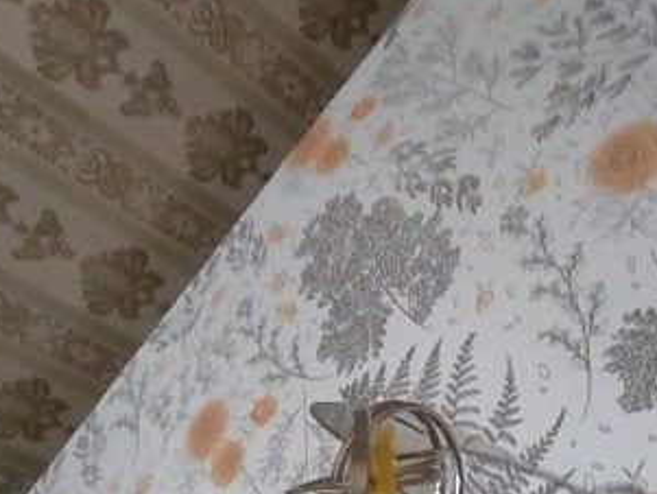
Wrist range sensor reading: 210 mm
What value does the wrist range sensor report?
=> The wrist range sensor reports 210 mm.
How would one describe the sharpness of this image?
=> Somewhat soft and low in resolution
Judge whether the spot at (337,418) lies more than 0.23 m away from the camera. Write 1 for yes and 0 for no.
=> 1
The spot at pixel (481,451) vs the spot at pixel (162,307), which is nearer the lens?
=> spot at pixel (481,451)
Depth estimate for the spot at pixel (610,318), please. [meters] Just the number.
=> 0.361
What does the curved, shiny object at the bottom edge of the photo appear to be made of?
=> Silver-coloured metal
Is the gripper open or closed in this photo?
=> It cannot be determined from this photo whether the gripper is open or closed.
